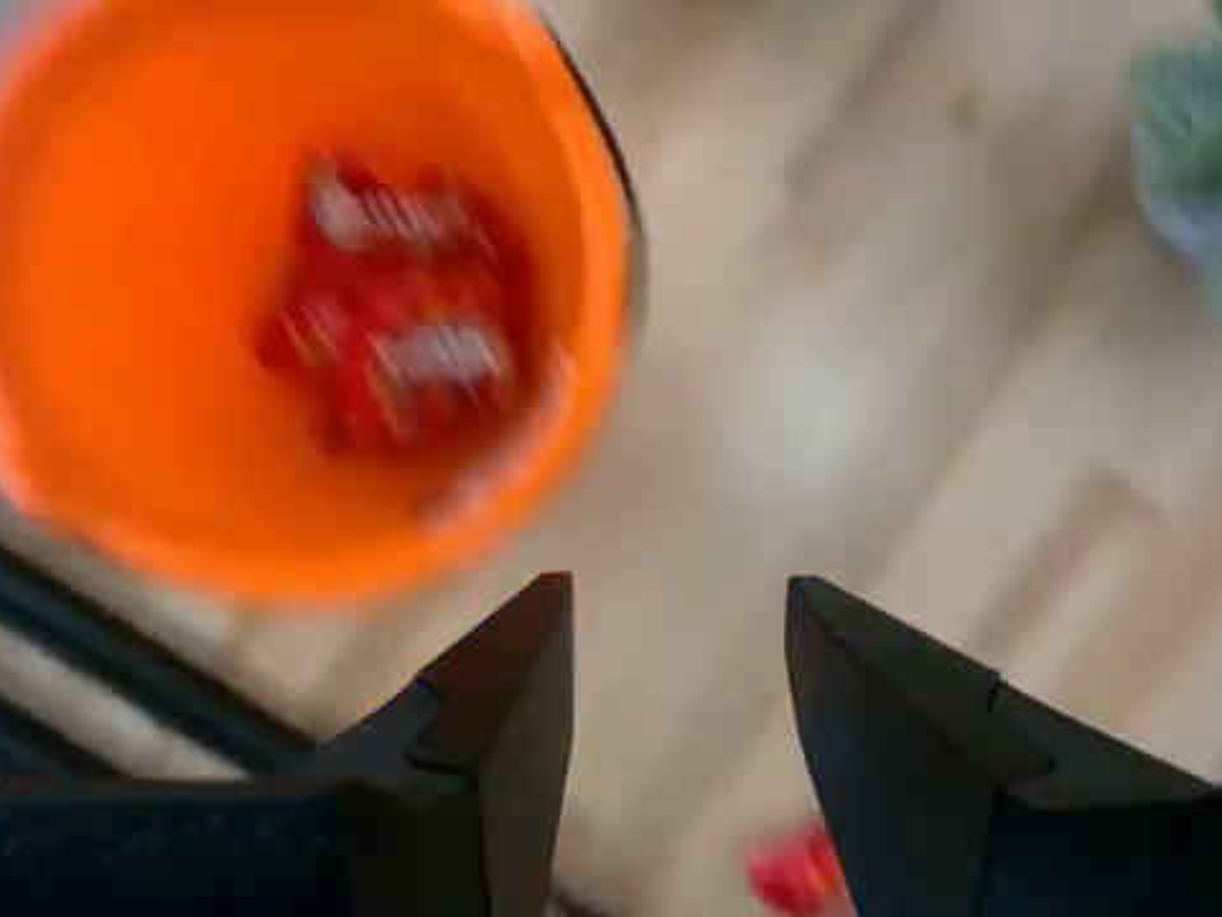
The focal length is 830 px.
Prompt: How broad is the red candy bag at (388, 334)? A rough figure will do.
Response: 8 cm

